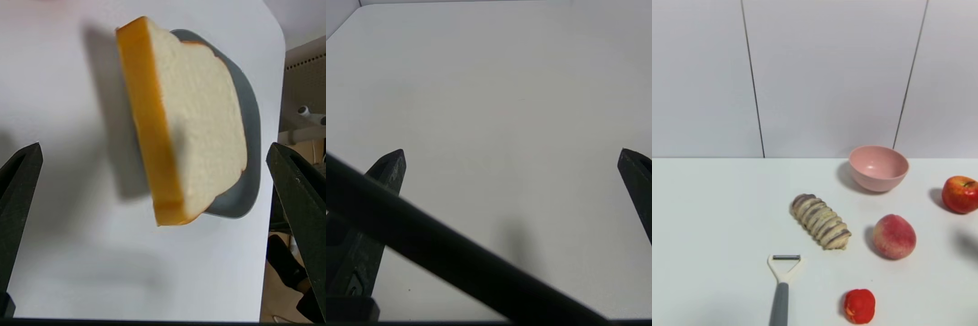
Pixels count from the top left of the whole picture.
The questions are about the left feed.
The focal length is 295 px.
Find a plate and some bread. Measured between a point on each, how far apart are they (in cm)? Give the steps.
Plate: pixel (250, 135), depth ≈ 26.8 cm
Bread: pixel (198, 127), depth ≈ 17.7 cm
Offset across the image ≈ 7.0 cm
Depth offset = 26.8 − 17.7 = 9.1 cm
Total distance = √(offset across the image² + depth offset²) = √(7.0² + 9.1²) = 11.5 cm
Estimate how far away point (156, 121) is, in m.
0.155
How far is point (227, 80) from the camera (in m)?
0.238
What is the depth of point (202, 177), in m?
0.171
